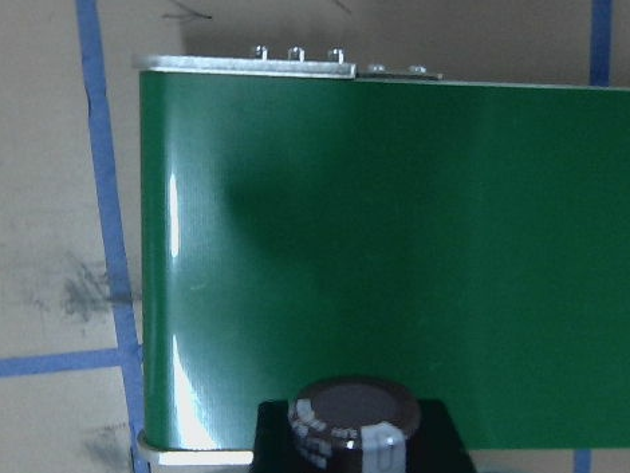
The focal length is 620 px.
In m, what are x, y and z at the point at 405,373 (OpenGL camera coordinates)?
(0.037, -0.055, -0.254)

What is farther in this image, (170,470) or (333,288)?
(170,470)

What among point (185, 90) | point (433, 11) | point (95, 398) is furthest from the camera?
point (95, 398)

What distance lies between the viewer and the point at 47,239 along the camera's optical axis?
11.92 inches

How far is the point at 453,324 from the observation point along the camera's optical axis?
0.826 ft

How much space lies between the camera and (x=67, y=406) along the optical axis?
32.4 centimetres

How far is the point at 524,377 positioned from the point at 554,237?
0.059m

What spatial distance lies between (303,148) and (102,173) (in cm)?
11.8

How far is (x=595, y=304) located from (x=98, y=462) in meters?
0.260

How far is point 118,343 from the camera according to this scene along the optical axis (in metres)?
0.318

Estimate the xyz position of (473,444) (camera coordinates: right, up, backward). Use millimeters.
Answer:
(66, -86, -262)

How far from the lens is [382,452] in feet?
0.422

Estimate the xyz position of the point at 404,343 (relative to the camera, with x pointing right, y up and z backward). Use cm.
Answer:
(3.6, -4.3, -25.1)

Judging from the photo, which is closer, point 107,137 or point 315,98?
point 315,98

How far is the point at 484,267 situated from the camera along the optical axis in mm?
248

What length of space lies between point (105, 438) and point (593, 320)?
0.247 m

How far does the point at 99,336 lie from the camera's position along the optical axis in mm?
317

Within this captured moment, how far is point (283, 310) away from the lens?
0.244 metres

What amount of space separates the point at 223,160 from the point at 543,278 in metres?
0.136

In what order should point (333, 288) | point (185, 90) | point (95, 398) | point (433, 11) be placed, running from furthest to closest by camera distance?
point (95, 398)
point (433, 11)
point (333, 288)
point (185, 90)

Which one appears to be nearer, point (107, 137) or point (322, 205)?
point (322, 205)

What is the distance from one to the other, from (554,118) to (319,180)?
0.093 m

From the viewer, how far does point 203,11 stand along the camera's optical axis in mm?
283
